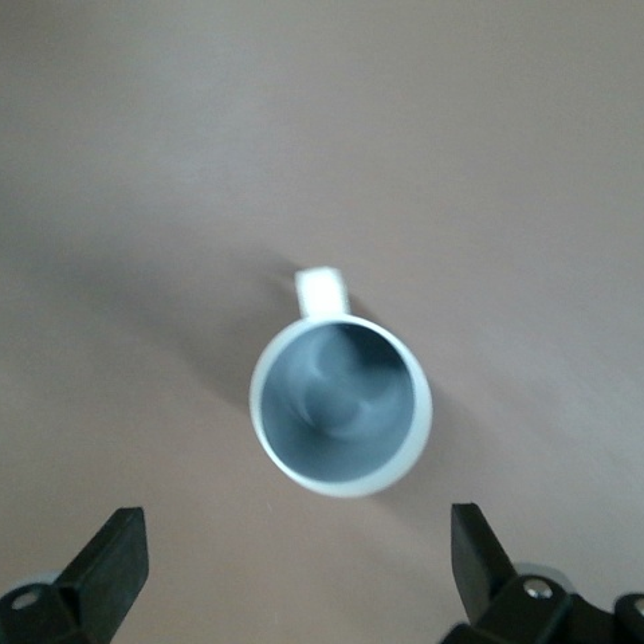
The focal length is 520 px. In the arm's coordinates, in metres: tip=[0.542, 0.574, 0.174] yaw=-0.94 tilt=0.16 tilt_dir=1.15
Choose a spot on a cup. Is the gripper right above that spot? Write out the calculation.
Cup: at (341, 403)
Where the gripper would land: (337, 424)
Gap right in the image: about 0.004 m
Gap up in the image: about 0.013 m
Image right, in the arm's axes = (cos(yaw), sin(yaw)) = (cos(-0.94), sin(-0.94)) = (0.590, -0.808)
Image up, in the arm's axes = (-sin(yaw), cos(yaw)) = (0.808, 0.590)
Move = gap right * image right + gap up * image up = 0.004 * (0.590, -0.808) + 0.013 * (0.808, 0.590) = (0.013, 0.004) m
Target = tip + move = (0.542, 0.574) + (0.013, 0.004) = (0.555, 0.578) m
Distance to move = sqrt(0.013^2 + 0.004^2) = 0.014 m
Lined up (within 0.02 m)? 0.014 < 0.02, so yes
